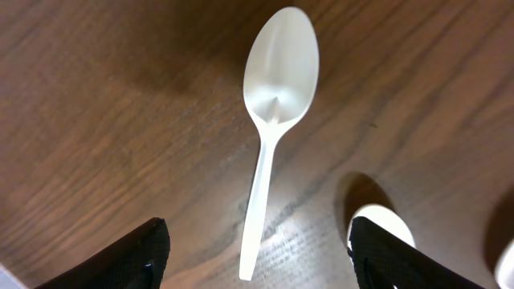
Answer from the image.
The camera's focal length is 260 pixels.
With the white handle located at x=255, y=212 as the fixed target, is the white spoon located at x=283, y=64 moved down or up in the image? -> down
Would the white spoon located at x=283, y=64 have to move left to line up with the gripper? -> yes
